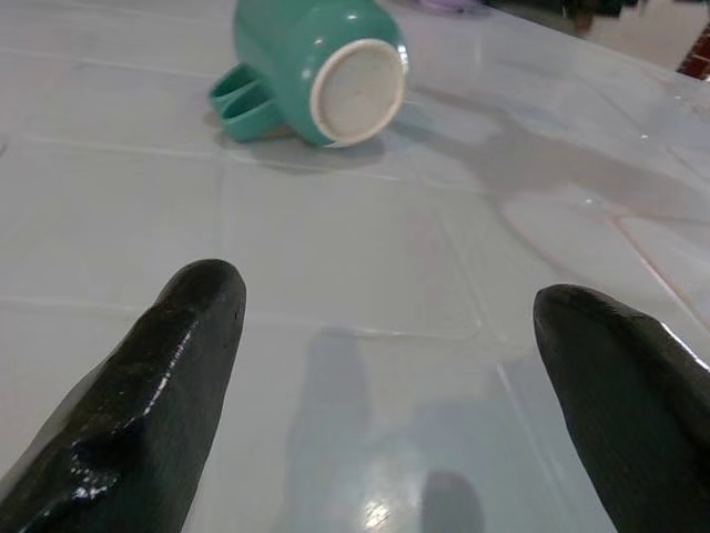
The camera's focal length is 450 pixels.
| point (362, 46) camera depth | 223 millimeters |
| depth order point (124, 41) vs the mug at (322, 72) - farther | point (124, 41) |
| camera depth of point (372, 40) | 224 millimeters |
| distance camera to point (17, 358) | 147 millimeters |
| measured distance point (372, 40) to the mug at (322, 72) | 30 millimeters |
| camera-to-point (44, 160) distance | 226 millimeters |
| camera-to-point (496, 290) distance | 203 millimeters |
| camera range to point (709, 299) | 221 millimeters |
